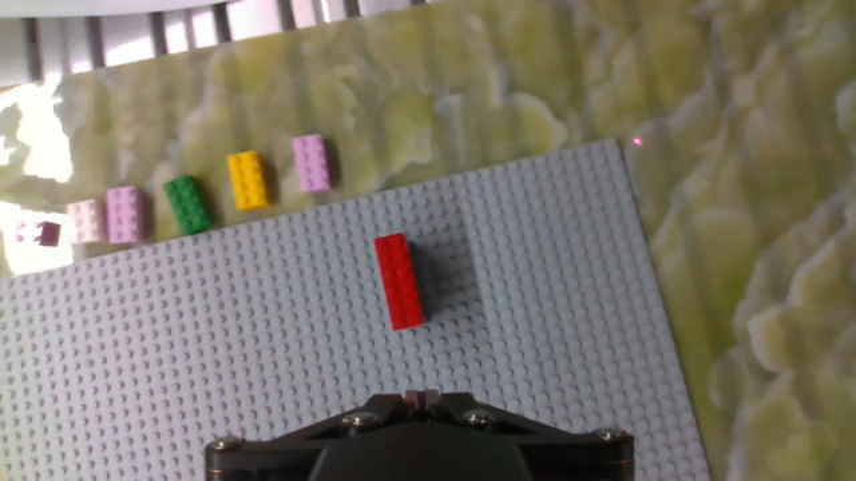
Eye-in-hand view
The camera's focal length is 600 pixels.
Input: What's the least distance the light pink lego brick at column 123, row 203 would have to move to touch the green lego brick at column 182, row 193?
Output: 1.7 centimetres
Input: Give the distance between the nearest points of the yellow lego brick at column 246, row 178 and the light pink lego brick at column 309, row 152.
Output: 1.9 centimetres
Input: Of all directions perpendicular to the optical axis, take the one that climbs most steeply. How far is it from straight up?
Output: 82°
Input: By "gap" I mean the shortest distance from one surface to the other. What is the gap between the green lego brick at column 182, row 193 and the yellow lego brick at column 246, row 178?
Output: 1.7 centimetres
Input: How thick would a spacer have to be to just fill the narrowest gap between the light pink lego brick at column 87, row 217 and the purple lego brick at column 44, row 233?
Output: 1.3 centimetres
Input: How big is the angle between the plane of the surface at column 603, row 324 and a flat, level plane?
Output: 0°
